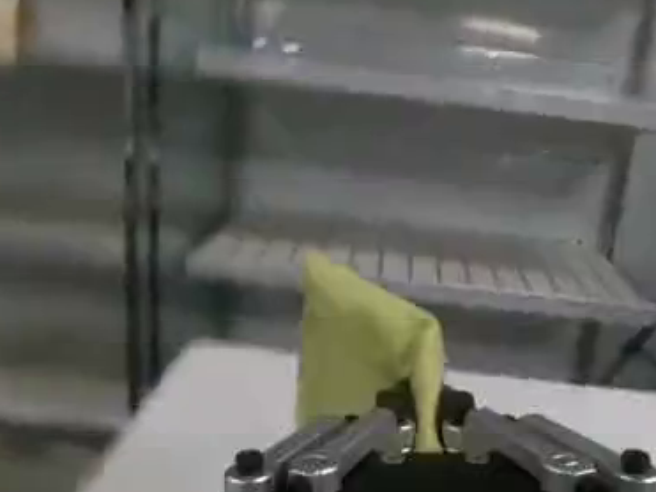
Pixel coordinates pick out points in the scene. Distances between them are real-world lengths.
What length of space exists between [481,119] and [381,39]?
0.978ft

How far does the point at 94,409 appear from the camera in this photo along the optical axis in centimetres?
123.4

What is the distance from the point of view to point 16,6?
3.491ft

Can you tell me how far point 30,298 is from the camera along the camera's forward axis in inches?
57.18

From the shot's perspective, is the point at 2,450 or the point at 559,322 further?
the point at 559,322

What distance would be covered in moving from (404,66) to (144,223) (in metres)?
0.704

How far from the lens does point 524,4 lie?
130.8cm

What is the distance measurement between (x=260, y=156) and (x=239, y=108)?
11.9 cm

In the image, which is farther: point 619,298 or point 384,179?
point 384,179

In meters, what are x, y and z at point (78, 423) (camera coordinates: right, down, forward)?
(-0.483, 0.348, 1.185)

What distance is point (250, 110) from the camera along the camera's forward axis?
140.2cm

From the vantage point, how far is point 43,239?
1.116 m

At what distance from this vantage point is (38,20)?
3.643 ft

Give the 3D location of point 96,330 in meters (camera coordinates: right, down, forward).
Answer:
(-0.548, 0.201, 1.450)

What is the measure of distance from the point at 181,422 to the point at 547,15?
4.013 feet

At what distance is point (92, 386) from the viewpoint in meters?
1.312

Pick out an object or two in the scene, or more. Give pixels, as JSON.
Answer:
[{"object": "T-shirt", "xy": [361, 351]}]

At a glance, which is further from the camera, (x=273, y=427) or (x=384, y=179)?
(x=384, y=179)
